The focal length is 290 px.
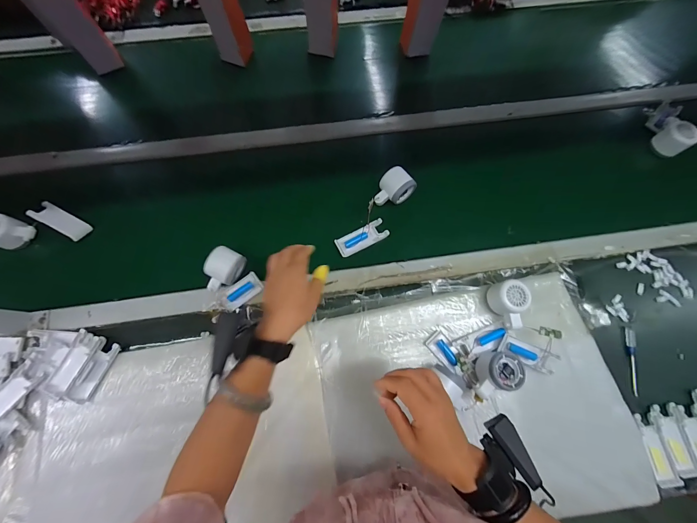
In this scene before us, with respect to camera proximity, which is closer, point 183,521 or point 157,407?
point 183,521

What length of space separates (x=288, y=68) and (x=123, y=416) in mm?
845

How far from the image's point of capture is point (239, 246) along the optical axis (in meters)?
0.782

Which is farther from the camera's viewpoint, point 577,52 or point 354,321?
point 577,52

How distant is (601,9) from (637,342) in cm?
130.6

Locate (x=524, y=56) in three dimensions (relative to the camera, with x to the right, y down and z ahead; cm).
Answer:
(80.9, -94.0, 134.6)

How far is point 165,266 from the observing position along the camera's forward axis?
0.658 metres

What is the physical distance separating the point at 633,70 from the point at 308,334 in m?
1.629

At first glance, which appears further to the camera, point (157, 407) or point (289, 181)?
point (289, 181)

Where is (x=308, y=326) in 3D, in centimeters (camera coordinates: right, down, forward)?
(-7.2, 11.7, 52.7)

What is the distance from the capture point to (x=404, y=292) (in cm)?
55.6

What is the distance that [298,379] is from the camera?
50.7cm

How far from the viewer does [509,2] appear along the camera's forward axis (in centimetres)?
77.9

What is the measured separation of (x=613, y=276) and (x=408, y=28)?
699 millimetres

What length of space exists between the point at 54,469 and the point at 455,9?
127.6 centimetres

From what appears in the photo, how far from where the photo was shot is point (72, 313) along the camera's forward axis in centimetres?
53.4

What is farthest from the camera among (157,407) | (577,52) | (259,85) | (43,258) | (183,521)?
(577,52)

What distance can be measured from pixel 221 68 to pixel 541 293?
91.3cm

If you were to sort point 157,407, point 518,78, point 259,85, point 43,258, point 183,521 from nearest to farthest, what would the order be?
point 183,521 < point 157,407 < point 43,258 < point 259,85 < point 518,78

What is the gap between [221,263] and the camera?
20.14 inches

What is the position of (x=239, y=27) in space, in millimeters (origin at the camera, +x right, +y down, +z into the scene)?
(-242, -521, 653)

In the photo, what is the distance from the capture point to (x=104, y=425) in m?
0.485

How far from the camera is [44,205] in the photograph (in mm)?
565
